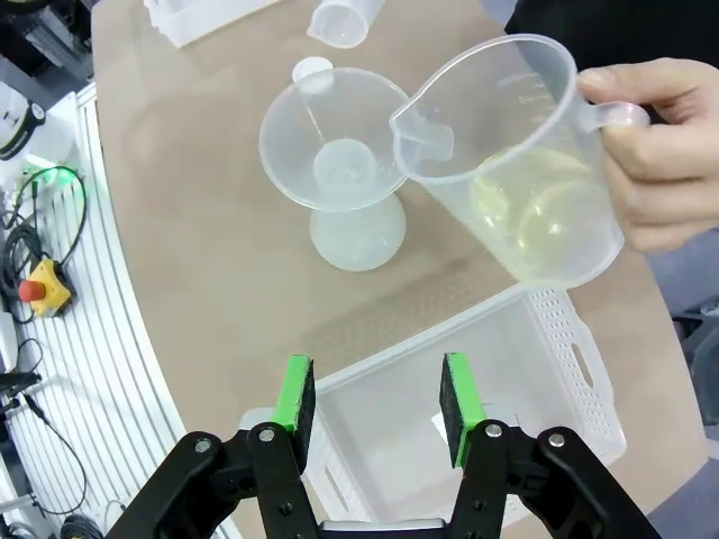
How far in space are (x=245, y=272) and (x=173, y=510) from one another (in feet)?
1.289

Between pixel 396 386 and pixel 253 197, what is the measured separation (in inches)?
10.72

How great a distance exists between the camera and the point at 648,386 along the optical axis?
40.6cm

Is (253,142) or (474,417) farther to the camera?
(253,142)

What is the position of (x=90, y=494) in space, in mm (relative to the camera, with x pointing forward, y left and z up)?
(541, 491, -393)

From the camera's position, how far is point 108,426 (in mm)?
564

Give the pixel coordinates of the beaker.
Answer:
[506, 135]

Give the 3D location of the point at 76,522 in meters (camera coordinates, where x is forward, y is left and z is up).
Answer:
(0.525, 0.537, -0.462)

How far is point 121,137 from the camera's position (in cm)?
49.3

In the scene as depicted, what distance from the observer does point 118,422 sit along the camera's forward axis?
0.564m

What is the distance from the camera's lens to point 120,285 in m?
0.603

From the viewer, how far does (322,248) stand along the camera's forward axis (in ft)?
1.421

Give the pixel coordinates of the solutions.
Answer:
(543, 219)

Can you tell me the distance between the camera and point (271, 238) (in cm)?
45.6

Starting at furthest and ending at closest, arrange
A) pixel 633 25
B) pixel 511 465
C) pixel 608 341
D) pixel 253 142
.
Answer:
pixel 253 142, pixel 608 341, pixel 633 25, pixel 511 465

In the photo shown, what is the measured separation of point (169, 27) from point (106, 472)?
0.723 m

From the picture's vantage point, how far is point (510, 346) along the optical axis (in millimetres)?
424

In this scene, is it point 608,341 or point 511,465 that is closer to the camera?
point 511,465

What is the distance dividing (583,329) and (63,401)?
80.8cm
